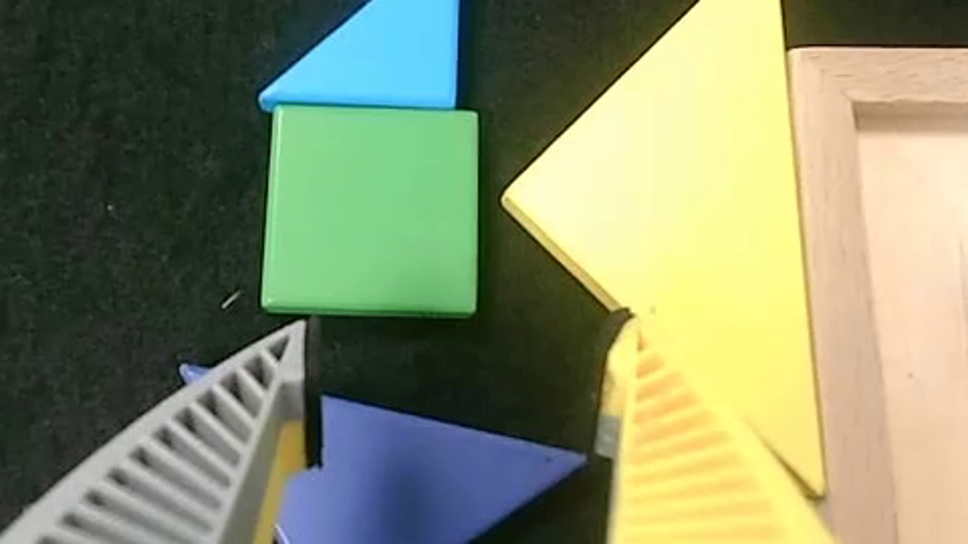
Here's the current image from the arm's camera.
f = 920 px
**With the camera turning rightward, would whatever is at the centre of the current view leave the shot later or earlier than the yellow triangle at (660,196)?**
Earlier.

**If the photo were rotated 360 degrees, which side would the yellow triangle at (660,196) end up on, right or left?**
Right.

